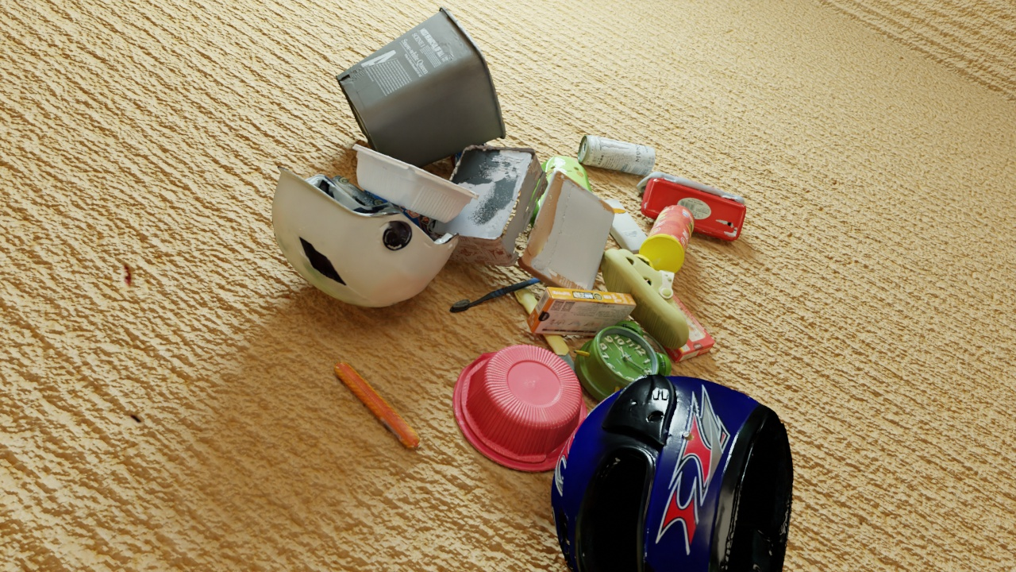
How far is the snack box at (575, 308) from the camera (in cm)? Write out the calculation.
Opposite edges: (533, 310), (631, 313)
Actual size ~ 14.7 cm
Apparent size = sqrt((631 - 533)**2 + (313 - 310)**2) = 98 px
Focal length ~ 730 px
Distance from the camera = focal length * actual size / apparent size = 730 * 14.7 / 98 = 109.5 cm
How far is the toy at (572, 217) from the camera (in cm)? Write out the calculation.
Opposite edges: (587, 187), (545, 283)
Actual size ~ 18.0 cm
Apparent size = sqrt((587 - 545)**2 + (283 - 187)**2) = 105 px
Distance from the camera = focal length * actual size / apparent size = 730 * 18.0 / 105 = 125.1 cm
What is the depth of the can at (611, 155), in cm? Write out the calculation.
Opposite edges: (578, 148), (654, 163)
Actual size ~ 15.4 cm
Apparent size = sqrt((654 - 578)**2 + (163 - 148)**2) = 77 px
Distance from the camera = focal length * actual size / apparent size = 730 * 15.4 / 77 = 146.0 cm
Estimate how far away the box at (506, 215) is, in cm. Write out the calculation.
Opposite edges: (450, 179), (610, 225)
Actual size ~ 25.6 cm
Apparent size = sqrt((610 - 450)**2 + (225 - 179)**2) = 166 px
Distance from the camera = focal length * actual size / apparent size = 730 * 25.6 / 166 = 112.6 cm
